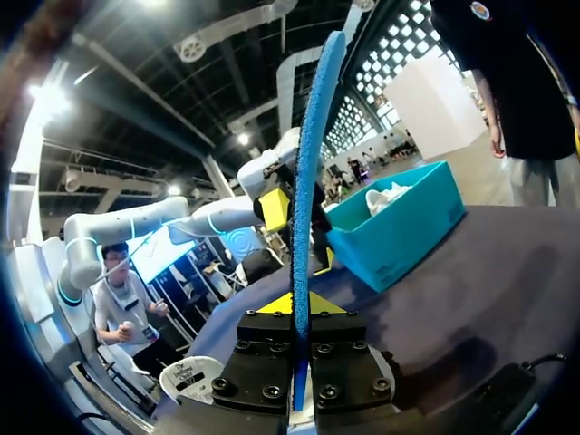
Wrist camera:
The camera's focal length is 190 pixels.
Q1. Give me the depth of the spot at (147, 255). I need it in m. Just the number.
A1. 1.73

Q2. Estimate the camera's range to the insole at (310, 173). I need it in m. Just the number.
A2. 0.07

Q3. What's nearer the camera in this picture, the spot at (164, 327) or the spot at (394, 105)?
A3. spot at (164, 327)

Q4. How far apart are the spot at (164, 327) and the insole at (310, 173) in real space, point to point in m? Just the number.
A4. 3.17

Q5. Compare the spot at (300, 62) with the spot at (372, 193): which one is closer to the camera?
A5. spot at (372, 193)

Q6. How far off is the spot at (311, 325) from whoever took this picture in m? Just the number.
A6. 0.08

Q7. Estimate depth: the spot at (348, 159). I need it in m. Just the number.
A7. 7.26

